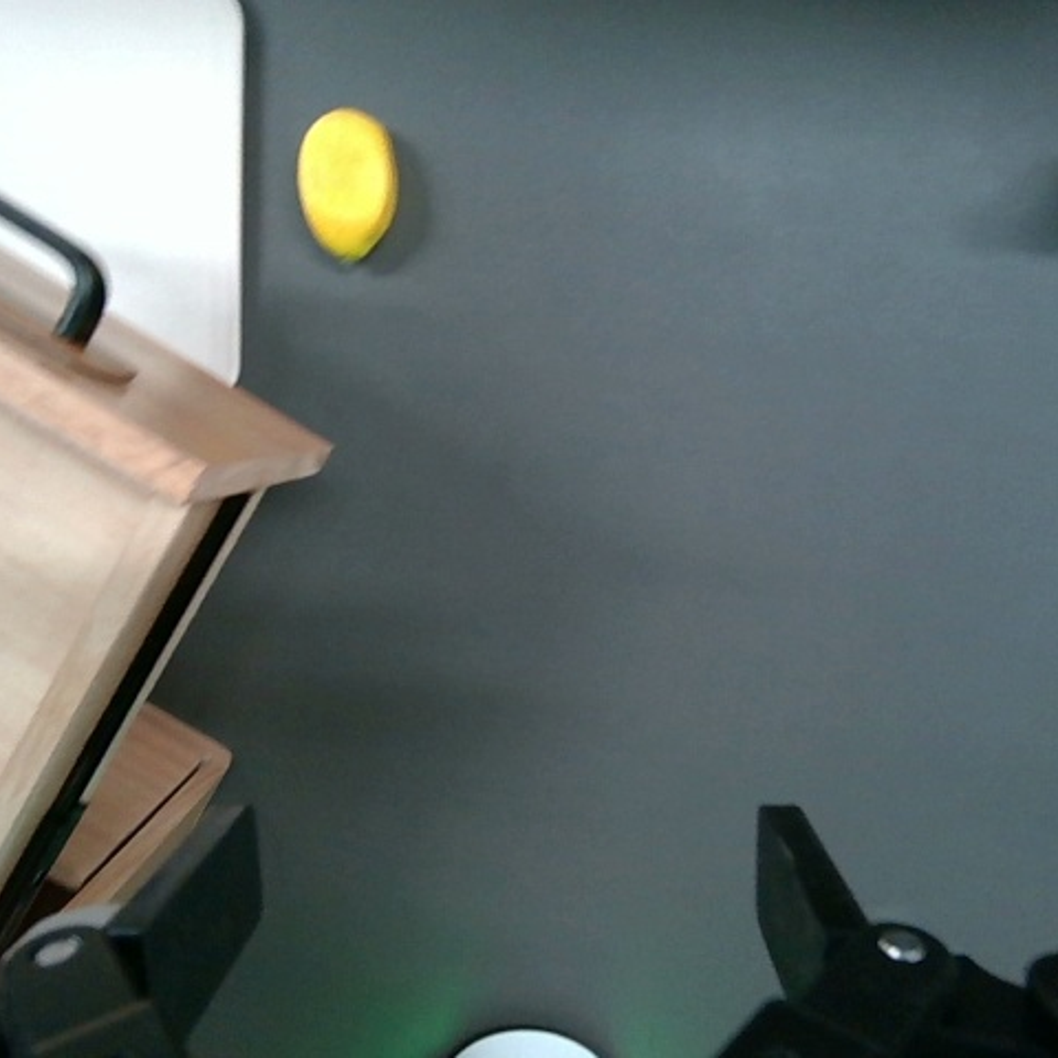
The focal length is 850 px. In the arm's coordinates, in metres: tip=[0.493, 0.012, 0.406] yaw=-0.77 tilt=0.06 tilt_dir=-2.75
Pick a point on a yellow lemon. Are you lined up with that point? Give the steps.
Yellow lemon: at (347, 181)
Where the gripper would land: (556, 493)
Gap right in the image: about -0.117 m
Gap up in the image: about 0.193 m
Image right, in the arm's axes = (cos(yaw), sin(yaw)) = (cos(-0.77), sin(-0.77)) = (0.718, -0.696)
Image up, in the arm's axes = (-sin(yaw), cos(yaw)) = (0.696, 0.718)
Move = gap right * image right + gap up * image up = -0.117 * (0.718, -0.696) + 0.193 * (0.696, 0.718) = (0.050, 0.220) m
Target = tip + move = (0.493, 0.012) + (0.050, 0.220) = (0.543, 0.232) m
Distance to move = sqrt(0.050^2 + 0.220^2) = 0.226 m
Lined up (within 0.02 m)? 0.226 >= 0.02, so no
